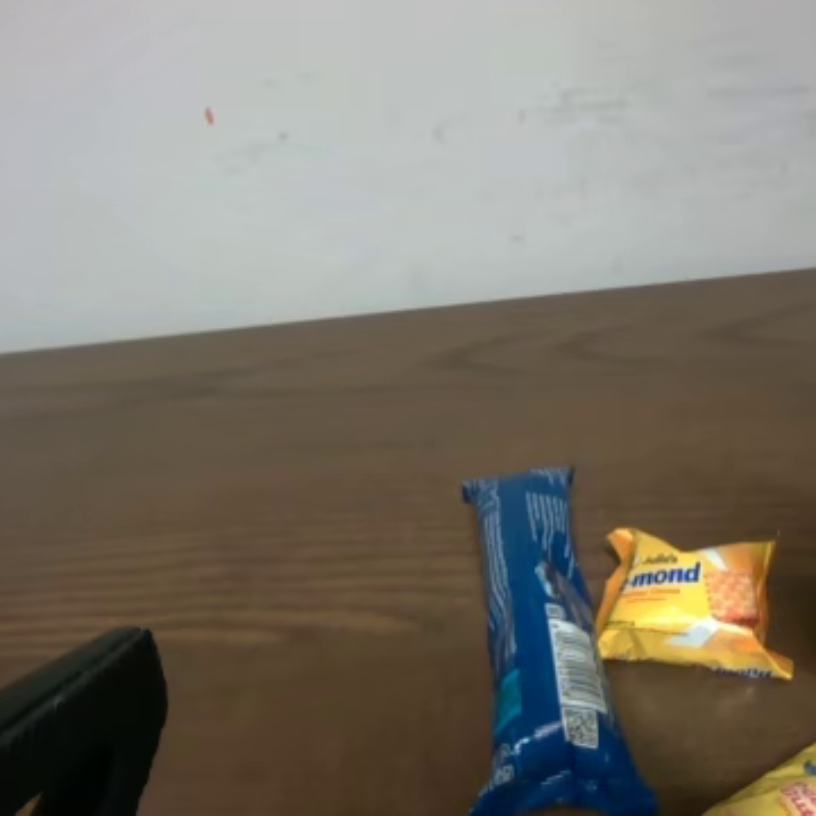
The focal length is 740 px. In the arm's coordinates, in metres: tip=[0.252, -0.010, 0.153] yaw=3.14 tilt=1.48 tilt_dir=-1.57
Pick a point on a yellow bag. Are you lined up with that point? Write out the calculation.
Yellow bag: pixel (810, 780)
Where the gripper would land if it went straight down: below the image
Gap right in the image ≈ 0.083 m
Gap up in the image ≈ 0.066 m
Image right, in the arm's axes = (cos(yaw), sin(yaw)) = (cos(3.14), sin(3.14)) = (-1.000, 0.002)
Image up, in the arm's axes = (-sin(yaw), cos(yaw)) = (-0.002, -1.000)
Move = gap right × image right + gap up × image up = 0.083 × (-1.000, 0.002) + 0.066 × (-0.002, -1.000) = (-0.083, -0.066) m
Goal = tip + move = (0.252, -0.010) + (-0.083, -0.066) = (0.169, -0.076) m
Distance to move = √((-0.083)² + (-0.066)²) = 0.106 m
Lined up (within 0.02 m)? 0.106 ≥ 0.02, so no
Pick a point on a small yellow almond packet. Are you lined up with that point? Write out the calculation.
Small yellow almond packet: pixel (683, 604)
Where the gripper would land if it went straight down: below the image
Gap right in the image ≈ 0.060 m
Gap up in the image ≈ 0.136 m
Image right, in the arm's axes = (cos(yaw), sin(yaw)) = (cos(3.14), sin(3.14)) = (-1.000, 0.002)
Image up, in the arm's axes = (-sin(yaw), cos(yaw)) = (-0.002, -1.000)
Move = gap right × image right + gap up × image up = 0.060 × (-1.000, 0.002) + 0.136 × (-0.002, -1.000) = (-0.060, -0.136) m
Goal = tip + move = (0.252, -0.010) + (-0.060, -0.136) = (0.192, -0.146) m
Distance to move = √((-0.060)² + (-0.136)²) = 0.149 m
Lined up (within 0.02 m)? 0.149 ≥ 0.02, so no
